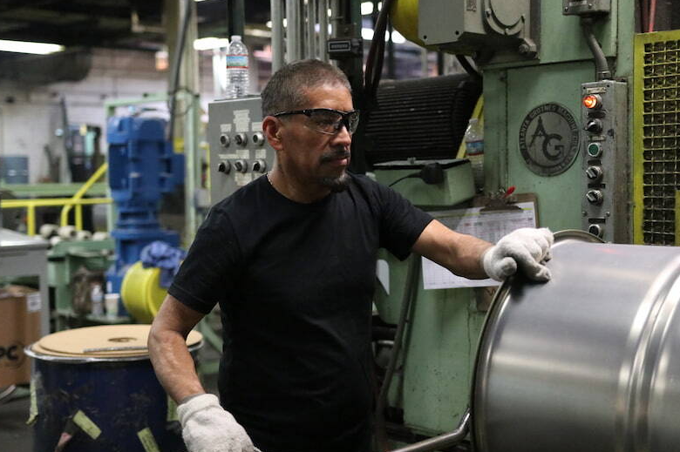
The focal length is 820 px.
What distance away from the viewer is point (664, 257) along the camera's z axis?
5.05 ft

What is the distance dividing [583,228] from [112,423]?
169 cm

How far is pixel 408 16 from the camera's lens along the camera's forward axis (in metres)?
3.02

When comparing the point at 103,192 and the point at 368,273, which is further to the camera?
the point at 103,192

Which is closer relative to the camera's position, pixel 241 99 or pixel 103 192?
pixel 241 99

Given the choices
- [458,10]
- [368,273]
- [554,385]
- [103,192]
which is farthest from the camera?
[103,192]

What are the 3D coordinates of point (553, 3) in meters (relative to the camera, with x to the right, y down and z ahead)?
(0.71, -0.74, 2.74)

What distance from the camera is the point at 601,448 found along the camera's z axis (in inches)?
55.0

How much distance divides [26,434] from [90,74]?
10.2 metres

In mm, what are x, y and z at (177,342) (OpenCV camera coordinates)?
(-351, 252, 1771)

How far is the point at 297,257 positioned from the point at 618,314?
0.72m

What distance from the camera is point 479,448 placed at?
1598mm

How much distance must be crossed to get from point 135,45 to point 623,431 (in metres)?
13.2

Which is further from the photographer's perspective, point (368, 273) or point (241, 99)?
point (241, 99)

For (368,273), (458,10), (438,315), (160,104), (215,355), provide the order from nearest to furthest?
(368,273)
(458,10)
(438,315)
(215,355)
(160,104)

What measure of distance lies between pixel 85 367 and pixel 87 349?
0.31 feet

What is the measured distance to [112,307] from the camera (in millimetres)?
5626

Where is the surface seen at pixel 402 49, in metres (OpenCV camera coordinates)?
(0.89, -2.52, 11.68)

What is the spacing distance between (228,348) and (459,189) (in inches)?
50.2

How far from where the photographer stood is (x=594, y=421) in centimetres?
141

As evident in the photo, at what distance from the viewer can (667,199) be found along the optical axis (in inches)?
99.9

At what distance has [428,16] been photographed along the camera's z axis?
8.94 ft

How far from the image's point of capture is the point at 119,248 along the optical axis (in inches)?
236
